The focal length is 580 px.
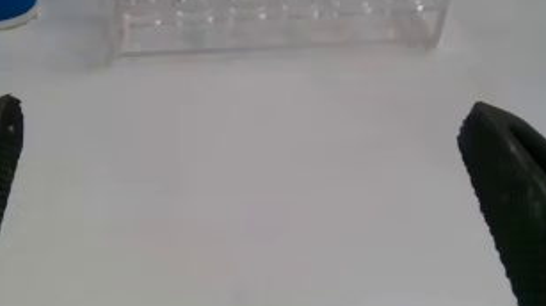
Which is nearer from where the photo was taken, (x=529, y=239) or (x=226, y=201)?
(x=529, y=239)

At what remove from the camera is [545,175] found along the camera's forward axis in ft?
0.34

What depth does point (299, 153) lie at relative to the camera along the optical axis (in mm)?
338

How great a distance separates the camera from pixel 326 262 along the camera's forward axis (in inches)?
11.07

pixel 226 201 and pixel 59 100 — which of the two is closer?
pixel 226 201

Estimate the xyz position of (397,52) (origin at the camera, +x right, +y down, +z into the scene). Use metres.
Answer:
(0.087, -0.072, 0.424)

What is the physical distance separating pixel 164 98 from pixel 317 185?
0.393 feet

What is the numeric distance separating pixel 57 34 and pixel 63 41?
0.01 meters

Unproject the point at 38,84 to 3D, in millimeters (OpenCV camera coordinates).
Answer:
(-162, -47, 377)

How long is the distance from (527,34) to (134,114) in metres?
0.29

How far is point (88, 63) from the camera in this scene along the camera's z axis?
0.40 meters

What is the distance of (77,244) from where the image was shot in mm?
279

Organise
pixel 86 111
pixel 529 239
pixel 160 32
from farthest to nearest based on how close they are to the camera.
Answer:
pixel 160 32 > pixel 86 111 > pixel 529 239

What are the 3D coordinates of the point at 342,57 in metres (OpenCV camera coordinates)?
(0.047, -0.067, 0.415)

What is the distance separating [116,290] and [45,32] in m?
0.25

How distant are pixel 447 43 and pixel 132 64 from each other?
22.7 cm

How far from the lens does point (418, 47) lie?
429mm

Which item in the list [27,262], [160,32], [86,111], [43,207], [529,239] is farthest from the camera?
[160,32]

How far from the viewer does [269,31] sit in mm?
415

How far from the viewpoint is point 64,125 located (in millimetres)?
347

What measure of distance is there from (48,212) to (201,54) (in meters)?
0.17

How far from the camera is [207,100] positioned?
372 millimetres

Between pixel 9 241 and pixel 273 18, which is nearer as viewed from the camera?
pixel 9 241
